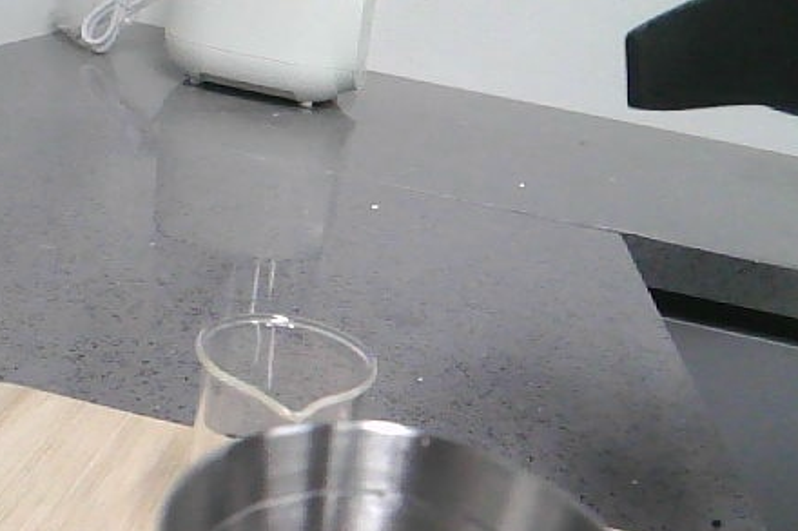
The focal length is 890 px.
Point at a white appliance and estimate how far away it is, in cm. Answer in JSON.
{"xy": [285, 48], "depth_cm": 87.2}
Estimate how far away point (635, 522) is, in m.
0.343
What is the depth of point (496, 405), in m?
0.411
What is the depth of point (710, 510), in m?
0.363
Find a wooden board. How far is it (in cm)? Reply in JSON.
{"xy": [28, 501], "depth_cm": 25.8}
